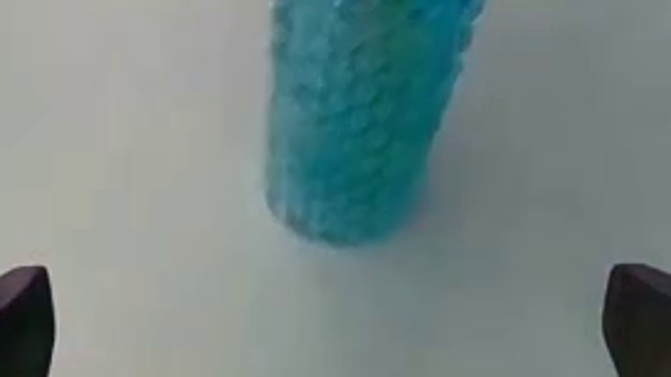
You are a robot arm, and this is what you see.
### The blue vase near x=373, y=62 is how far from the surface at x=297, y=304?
I'd say 9.6 centimeters.

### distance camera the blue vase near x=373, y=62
20.0 centimeters, roughly.

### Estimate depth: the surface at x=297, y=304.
About 26.2 centimeters.

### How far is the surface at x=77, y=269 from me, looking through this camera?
Close to 25.9 centimeters.

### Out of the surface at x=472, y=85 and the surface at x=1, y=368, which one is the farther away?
The farther one is the surface at x=472, y=85.

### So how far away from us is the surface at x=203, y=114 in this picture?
29.6 centimeters.

